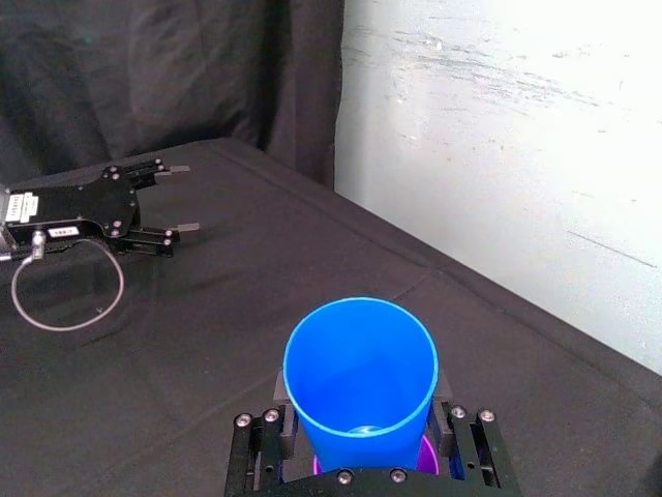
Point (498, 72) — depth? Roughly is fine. 63 centimeters
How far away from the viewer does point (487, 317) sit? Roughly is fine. 41 centimeters
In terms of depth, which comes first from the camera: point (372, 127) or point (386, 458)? point (386, 458)
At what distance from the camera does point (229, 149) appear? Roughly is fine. 79 centimeters
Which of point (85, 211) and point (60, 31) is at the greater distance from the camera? point (60, 31)
